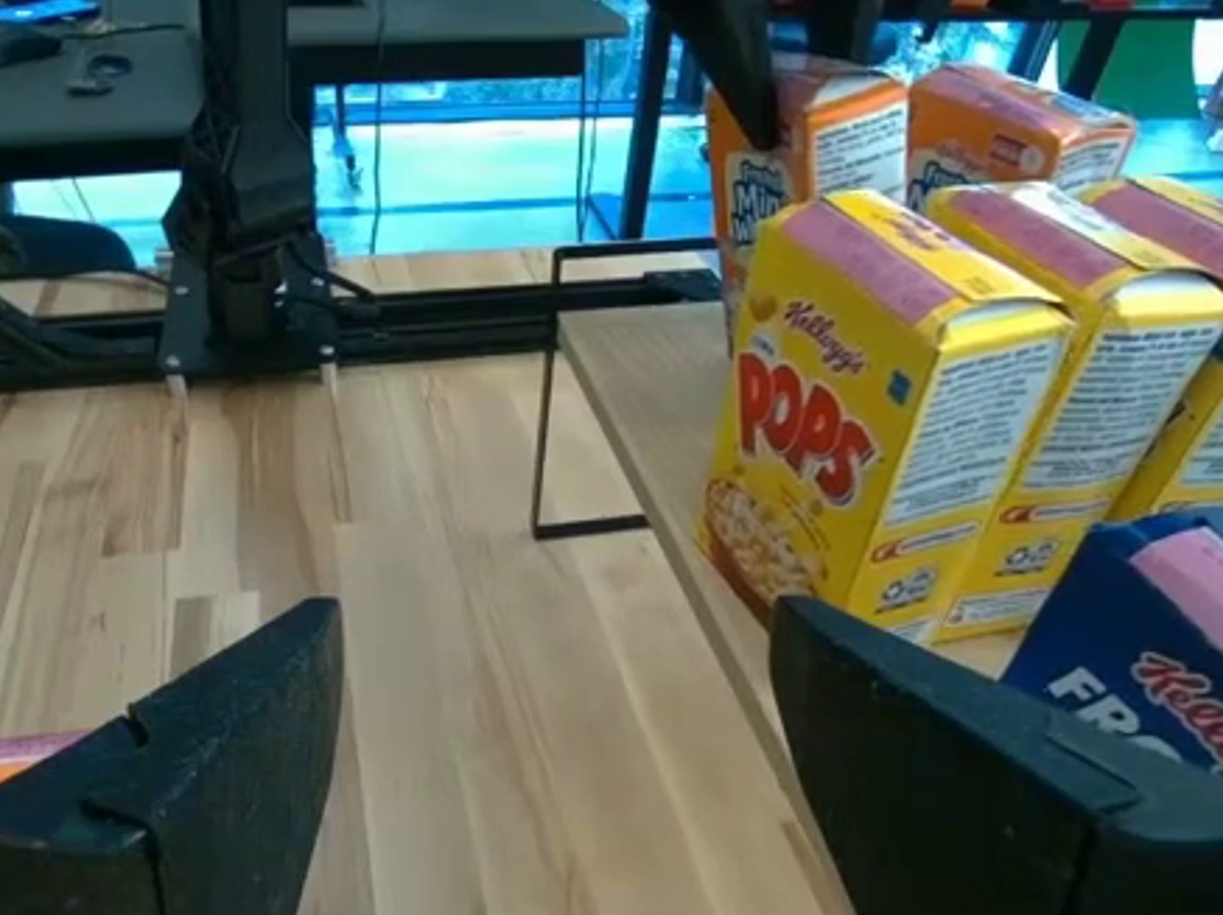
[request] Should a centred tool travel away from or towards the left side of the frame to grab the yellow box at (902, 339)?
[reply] Away from
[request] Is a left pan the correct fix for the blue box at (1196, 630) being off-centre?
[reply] No
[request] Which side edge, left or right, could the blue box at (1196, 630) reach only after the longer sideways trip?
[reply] Left
